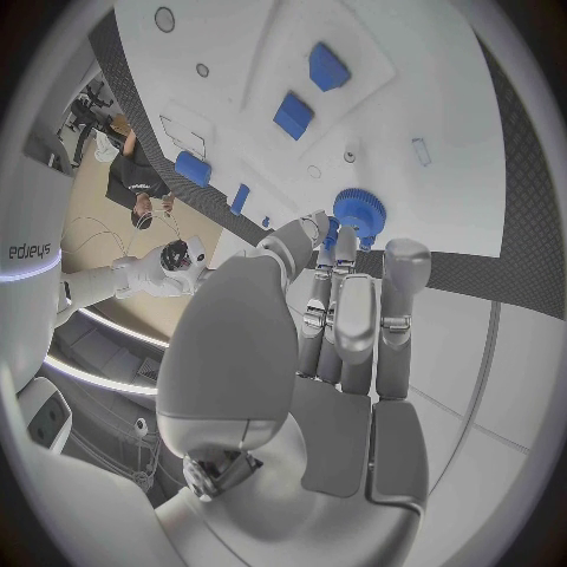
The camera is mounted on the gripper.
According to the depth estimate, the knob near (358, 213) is 15 centimeters from the camera.
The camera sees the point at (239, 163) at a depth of 19 centimeters.
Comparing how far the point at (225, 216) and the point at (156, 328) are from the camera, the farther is the point at (156, 328).
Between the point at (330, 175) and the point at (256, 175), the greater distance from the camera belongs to the point at (256, 175).
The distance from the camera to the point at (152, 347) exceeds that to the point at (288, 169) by 209 centimeters.
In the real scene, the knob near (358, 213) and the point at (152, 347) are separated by 341 centimeters, point to point.
